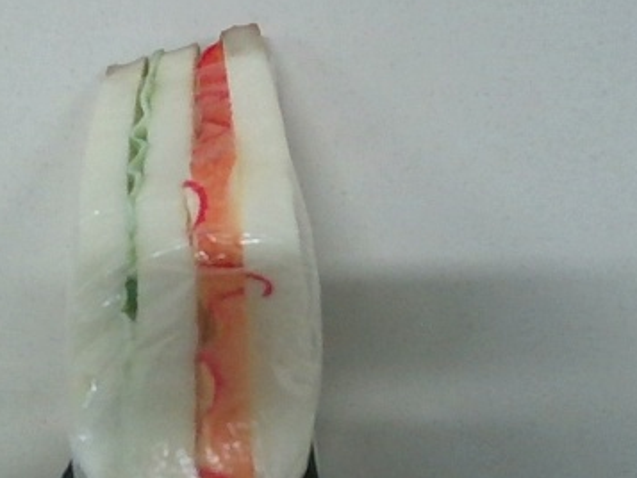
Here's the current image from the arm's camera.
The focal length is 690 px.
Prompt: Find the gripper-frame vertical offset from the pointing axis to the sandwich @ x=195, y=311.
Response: Up by 4.3 cm

